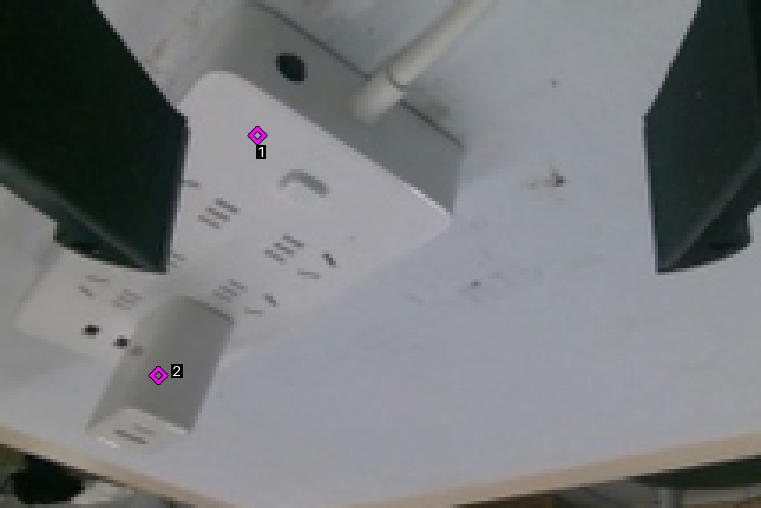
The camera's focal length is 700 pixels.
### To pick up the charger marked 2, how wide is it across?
36 millimeters

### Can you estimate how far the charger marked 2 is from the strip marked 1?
120 millimeters

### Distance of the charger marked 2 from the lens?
264 millimeters

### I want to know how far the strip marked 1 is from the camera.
199 millimeters

